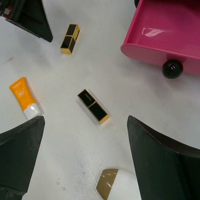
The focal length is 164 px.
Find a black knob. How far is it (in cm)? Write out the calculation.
Location: (171, 68)
Opposite edges: (172, 59), (172, 79)
Apparent size = 79 - 59 = 20 px
Physical size ≈ 3.0 cm
Distance from the camera = focal length * physical size / apparent size = 164 * 3.0 / 20 = 24.6 cm
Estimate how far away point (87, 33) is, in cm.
41.5
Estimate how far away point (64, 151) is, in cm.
32.8
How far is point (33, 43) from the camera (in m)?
0.446
